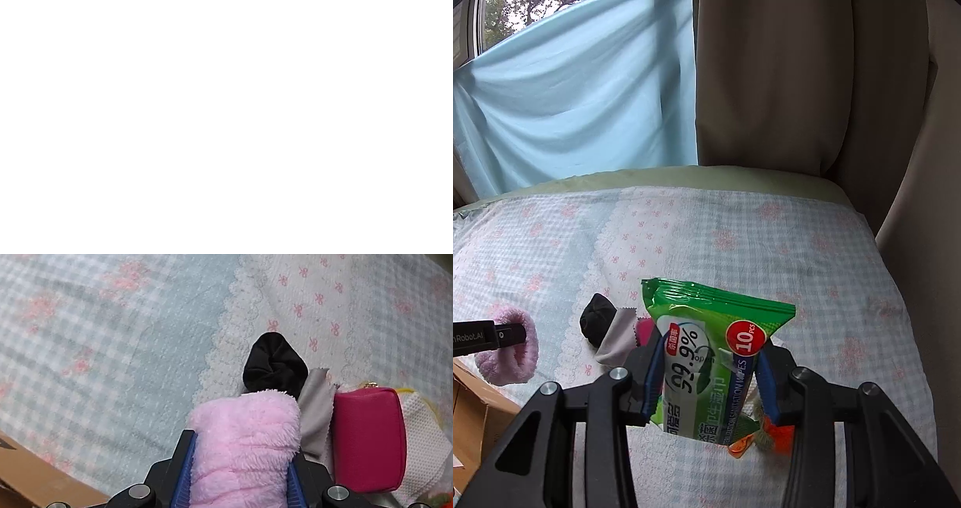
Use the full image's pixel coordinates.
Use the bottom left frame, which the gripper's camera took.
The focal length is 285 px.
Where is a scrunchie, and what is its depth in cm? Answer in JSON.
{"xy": [276, 367], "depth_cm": 25.2}
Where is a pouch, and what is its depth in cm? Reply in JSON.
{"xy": [369, 441], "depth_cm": 23.5}
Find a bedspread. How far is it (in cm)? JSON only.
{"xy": [78, 280], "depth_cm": 27.1}
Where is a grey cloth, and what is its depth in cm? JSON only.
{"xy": [316, 404], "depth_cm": 25.3}
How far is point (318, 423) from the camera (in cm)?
24.9
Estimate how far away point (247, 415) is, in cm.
11.7
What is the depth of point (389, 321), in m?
0.333
